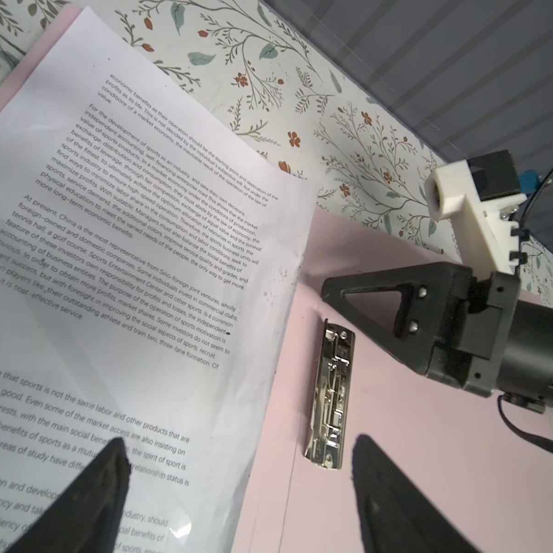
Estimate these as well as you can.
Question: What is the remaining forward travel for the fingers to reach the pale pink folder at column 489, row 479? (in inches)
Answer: Approximately 5.1 in

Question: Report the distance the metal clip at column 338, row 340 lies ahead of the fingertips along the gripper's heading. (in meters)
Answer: Approximately 0.136 m

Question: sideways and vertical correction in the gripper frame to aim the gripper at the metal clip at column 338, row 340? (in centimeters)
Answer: Right 8.1 cm, then down 6.4 cm

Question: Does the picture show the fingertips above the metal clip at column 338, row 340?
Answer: No

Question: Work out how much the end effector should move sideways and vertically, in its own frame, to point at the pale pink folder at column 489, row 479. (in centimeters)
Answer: Right 25.6 cm, then down 22.5 cm

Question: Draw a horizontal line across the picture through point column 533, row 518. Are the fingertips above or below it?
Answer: Above

